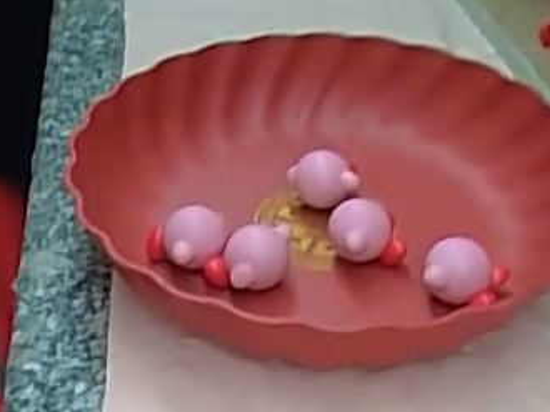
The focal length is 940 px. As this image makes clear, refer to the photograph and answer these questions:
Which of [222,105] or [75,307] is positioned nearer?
[75,307]

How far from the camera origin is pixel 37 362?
40.2cm

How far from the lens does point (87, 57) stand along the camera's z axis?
2.134ft

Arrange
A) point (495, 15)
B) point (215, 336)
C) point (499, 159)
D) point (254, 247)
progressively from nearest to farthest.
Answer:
1. point (215, 336)
2. point (254, 247)
3. point (499, 159)
4. point (495, 15)

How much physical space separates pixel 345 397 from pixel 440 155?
0.193 metres

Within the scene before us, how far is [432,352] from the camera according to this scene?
387mm

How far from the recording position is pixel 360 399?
0.384 m

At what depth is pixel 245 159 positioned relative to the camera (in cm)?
54.3

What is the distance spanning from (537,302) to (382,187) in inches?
5.26

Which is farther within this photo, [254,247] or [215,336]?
[254,247]

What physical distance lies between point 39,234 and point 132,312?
8.1cm

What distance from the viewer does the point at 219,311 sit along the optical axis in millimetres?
362

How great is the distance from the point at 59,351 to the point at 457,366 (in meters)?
0.169

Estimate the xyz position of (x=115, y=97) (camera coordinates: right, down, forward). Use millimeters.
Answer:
(-85, -58, 497)

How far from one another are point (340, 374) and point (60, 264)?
0.151 meters

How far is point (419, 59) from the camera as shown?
541mm

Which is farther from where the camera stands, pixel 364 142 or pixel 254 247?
pixel 364 142

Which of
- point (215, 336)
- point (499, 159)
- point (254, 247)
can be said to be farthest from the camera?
point (499, 159)

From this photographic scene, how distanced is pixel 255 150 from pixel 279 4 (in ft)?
0.717

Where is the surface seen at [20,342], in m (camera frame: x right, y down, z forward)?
(-0.111, 0.059, 0.410)

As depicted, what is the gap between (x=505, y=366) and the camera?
15.76 inches

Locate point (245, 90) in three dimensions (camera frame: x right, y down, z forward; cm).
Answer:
(-1.7, -6.8, 54.9)

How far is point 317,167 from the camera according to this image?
1.575 feet
